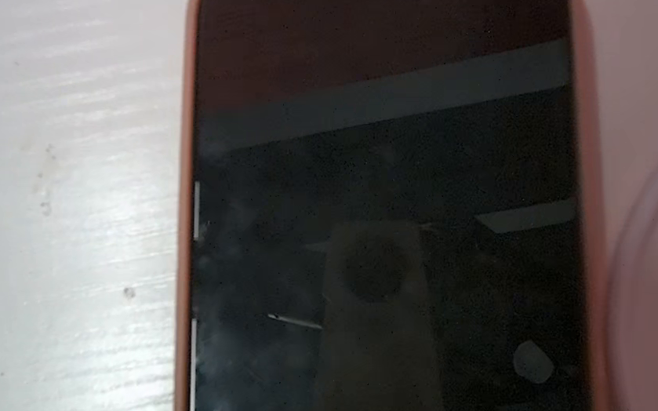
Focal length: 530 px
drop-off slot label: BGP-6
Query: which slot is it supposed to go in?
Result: it should go in slot BGP-6.
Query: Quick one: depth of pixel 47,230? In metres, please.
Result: 0.108
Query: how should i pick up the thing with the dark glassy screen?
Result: gently, by its side edges
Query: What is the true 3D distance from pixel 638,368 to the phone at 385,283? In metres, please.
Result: 0.049
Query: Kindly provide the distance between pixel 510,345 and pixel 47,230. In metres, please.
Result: 0.092
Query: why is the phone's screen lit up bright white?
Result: it isn't lit up, the screen is dark and just showing some reflections.
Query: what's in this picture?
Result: a close-up of a phone with a dark, reflective screen and a pinkish case, lying on a shiny white surface with something pink to the right.
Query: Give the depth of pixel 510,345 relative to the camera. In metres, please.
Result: 0.089
